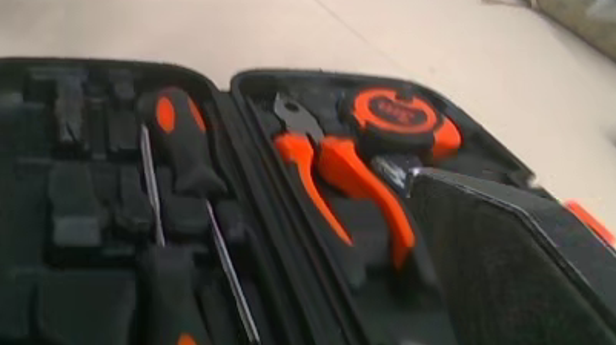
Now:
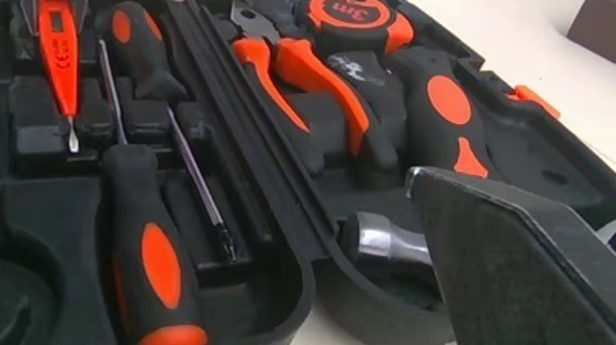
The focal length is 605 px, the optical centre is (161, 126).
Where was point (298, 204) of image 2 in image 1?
[336, 326]
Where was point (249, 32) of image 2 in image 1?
[292, 128]
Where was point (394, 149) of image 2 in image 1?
[438, 269]
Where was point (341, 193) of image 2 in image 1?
[383, 314]
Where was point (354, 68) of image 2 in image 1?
[398, 174]
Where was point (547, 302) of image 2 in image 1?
on the gripper
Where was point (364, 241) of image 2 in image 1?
out of view
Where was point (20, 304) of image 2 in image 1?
out of view
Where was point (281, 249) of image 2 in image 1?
out of view
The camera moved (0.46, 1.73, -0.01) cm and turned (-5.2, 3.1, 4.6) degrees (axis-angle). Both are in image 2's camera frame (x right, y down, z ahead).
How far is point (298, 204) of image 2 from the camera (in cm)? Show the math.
In image 1: (336, 326)
Lens distortion: small
Corrected for the turn = (336, 326) rotated by (5.2, -3.1, -4.6) degrees = (310, 252)
Parallax in y = 252 − 204 = 48 px
Pixels from centre = 252 − 126 = 126 px
Depth = (focal length × move down − pixels from centre × move ahead) ÷ parallax = (605 × 1.73 − 126 × (-0.01)) ÷ 48 = (1046.65 − (-1.26)) ÷ 48 = 1047.91 ÷ 48 = 21.8 cm
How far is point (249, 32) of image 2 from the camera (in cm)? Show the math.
In image 1: (292, 128)
Lens distortion: small
Corrected for the turn = (292, 128) rotated by (5.2, -3.1, -4.6) degrees = (256, 64)
Parallax in y = 64 − 32 = 32 px
Pixels from centre = 64 − 126 = -62 px
Depth = (focal length × move down − pixels from centre × move ahead) ÷ parallax = (605 × 1.73 − (-62) × (-0.01)) ÷ 32 = (1046.65 − 0.62) ÷ 32 = 1046.03 ÷ 32 = 32.7 cm
